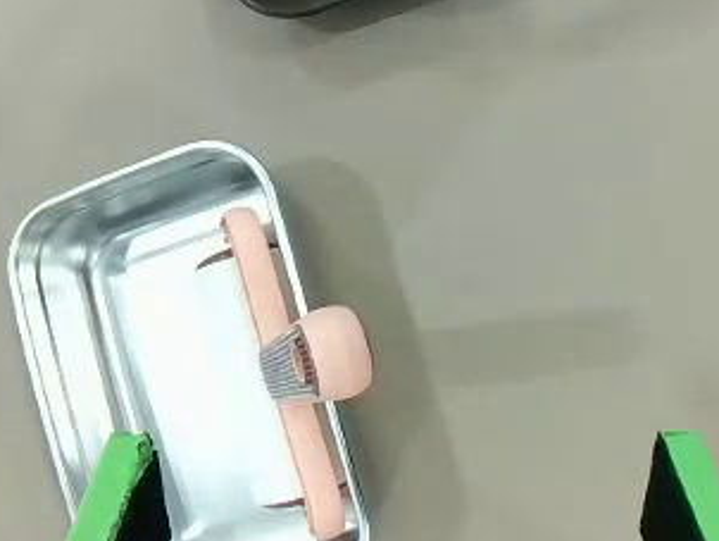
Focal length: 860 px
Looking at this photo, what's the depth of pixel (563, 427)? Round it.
Looks like 34 centimeters.
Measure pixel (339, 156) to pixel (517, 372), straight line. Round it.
Close to 11 centimeters.
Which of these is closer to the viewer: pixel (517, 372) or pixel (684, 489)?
Pixel (684, 489) is nearer the lens.
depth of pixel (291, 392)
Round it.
Depth: 31 centimeters.
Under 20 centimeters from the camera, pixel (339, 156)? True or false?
false
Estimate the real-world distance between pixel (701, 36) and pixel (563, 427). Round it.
approx 17 centimeters
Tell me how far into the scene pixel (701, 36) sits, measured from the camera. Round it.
I'd estimate 32 centimeters.
